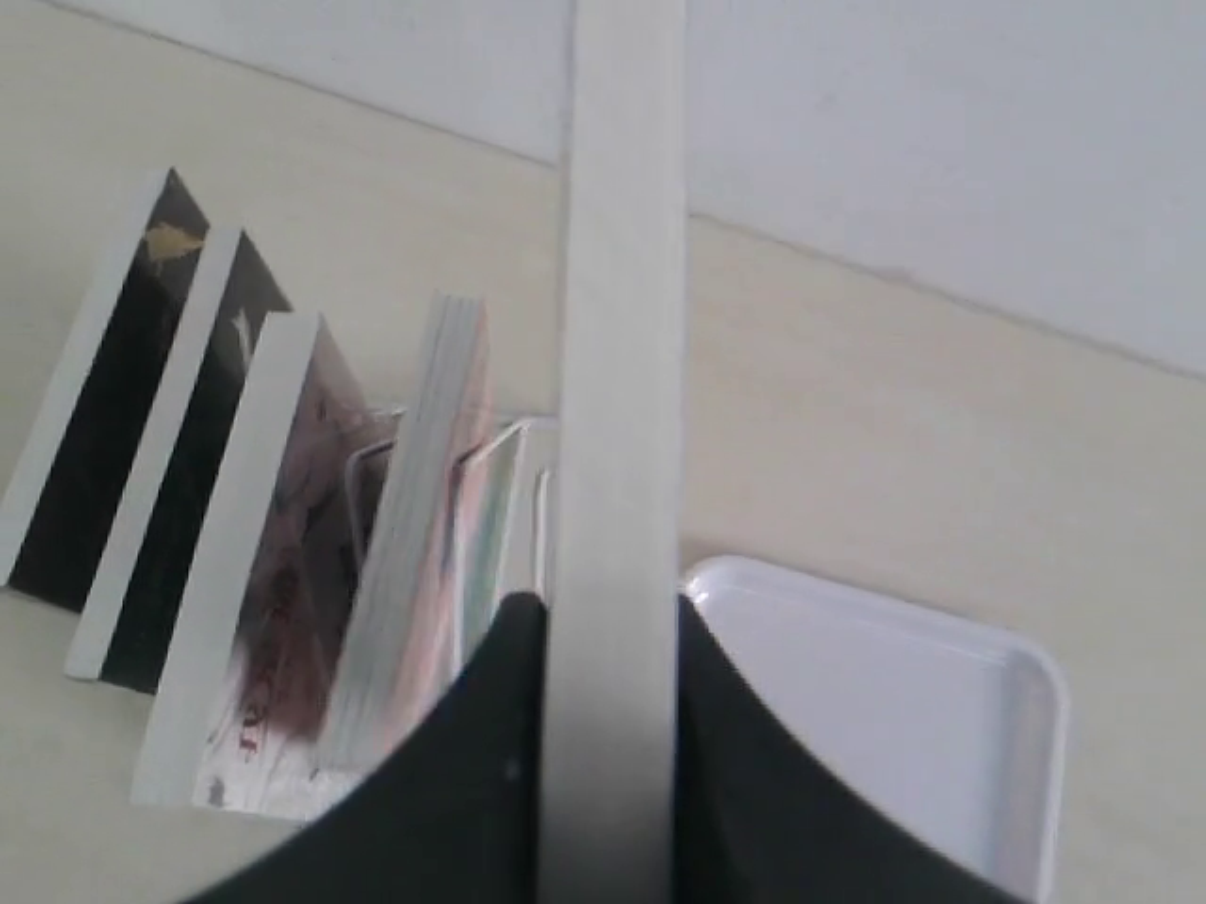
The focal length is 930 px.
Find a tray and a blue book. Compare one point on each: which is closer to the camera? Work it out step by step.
Tray: at (1018, 661), depth ≈ 44.7 cm
Blue book: at (626, 285), depth ≈ 9.1 cm
Comparison: 9.1 < 44.7
Closer: blue book
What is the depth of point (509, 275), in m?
0.541
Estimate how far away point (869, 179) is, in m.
0.492
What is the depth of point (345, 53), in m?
0.562
